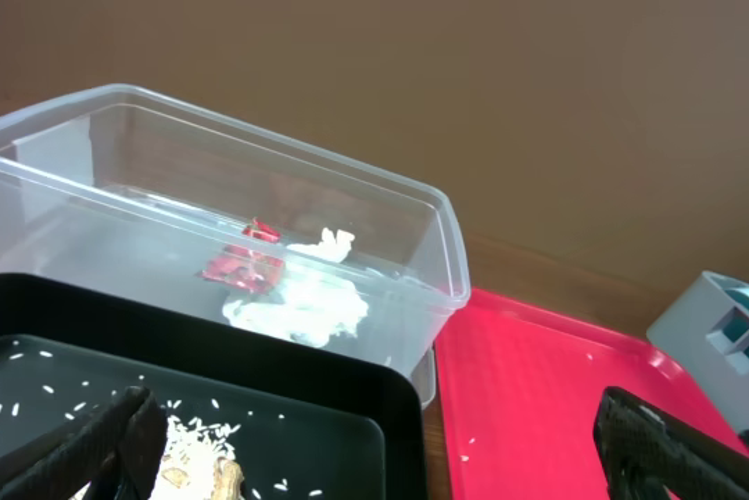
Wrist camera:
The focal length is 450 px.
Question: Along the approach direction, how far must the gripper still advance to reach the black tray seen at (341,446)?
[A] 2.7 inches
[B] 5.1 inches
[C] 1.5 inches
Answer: B

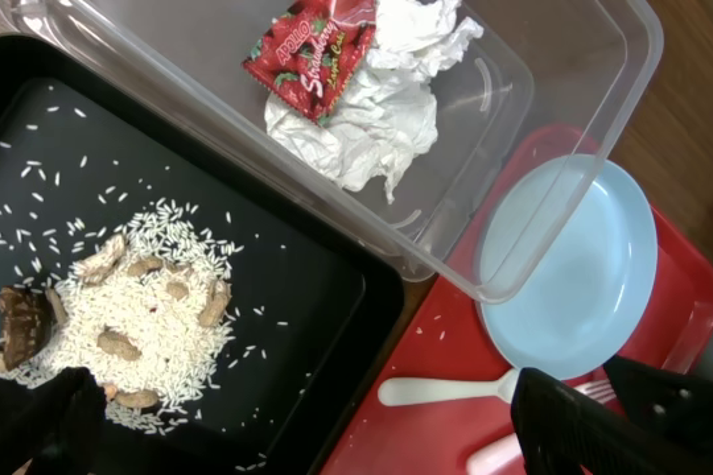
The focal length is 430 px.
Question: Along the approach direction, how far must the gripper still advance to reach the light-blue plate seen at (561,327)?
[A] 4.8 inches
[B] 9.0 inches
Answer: B

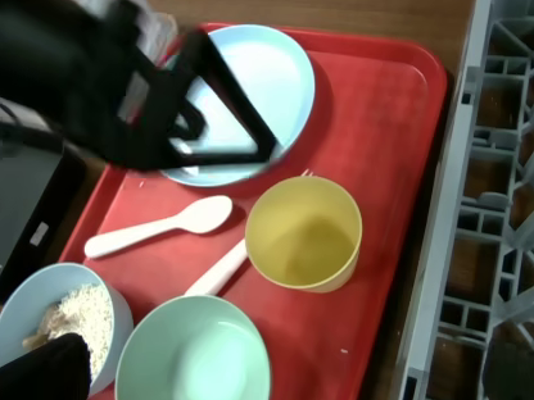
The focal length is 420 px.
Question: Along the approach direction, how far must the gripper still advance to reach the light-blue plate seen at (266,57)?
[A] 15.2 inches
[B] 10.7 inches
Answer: A

